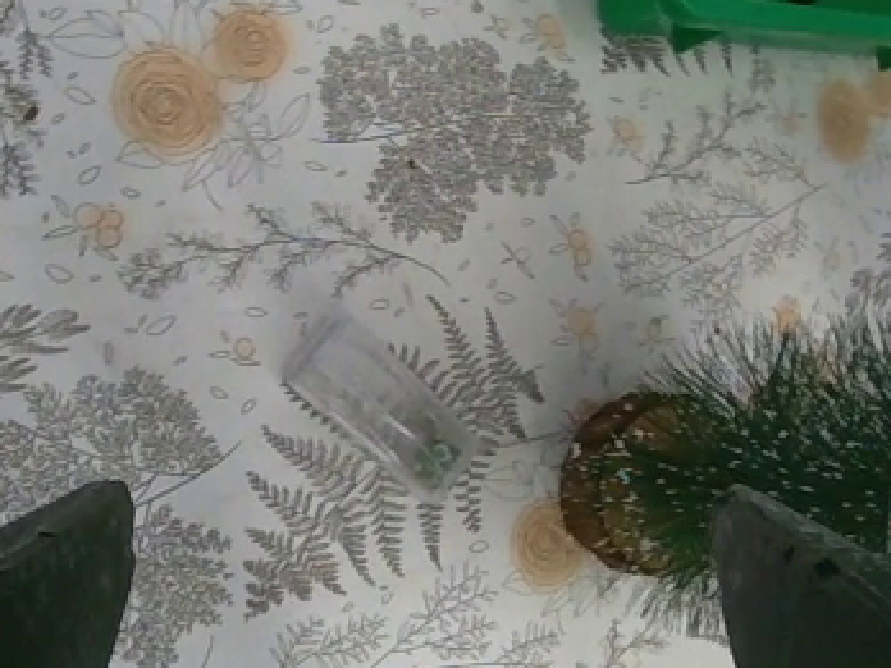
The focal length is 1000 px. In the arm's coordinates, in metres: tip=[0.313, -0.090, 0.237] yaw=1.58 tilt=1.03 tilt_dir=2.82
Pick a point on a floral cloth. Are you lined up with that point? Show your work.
Floral cloth: at (47, 72)
Spot straight below the gripper: (110, 476)
Offset right in the image ≈ -0.028 m
Offset up in the image ≈ 0.137 m
Image right, in the arm's axes = (cos(yaw), sin(yaw)) = (cos(1.58), sin(1.58)) = (-0.009, 1.000)
Image up, in the arm's axes = (-sin(yaw), cos(yaw)) = (-1.000, -0.009)
Move = offset right · image right + offset up · image up = -0.028 · (-0.009, 1.000) + 0.137 · (-1.000, -0.009) = (-0.137, -0.029) m
New position = tip + move = (0.313, -0.090) + (-0.137, -0.029) = (0.176, -0.119) m
Distance to move = √((-0.137)² + (-0.029)²) = 0.140 m
Lined up (within 0.02 m)? 0.140 ≥ 0.02, so no
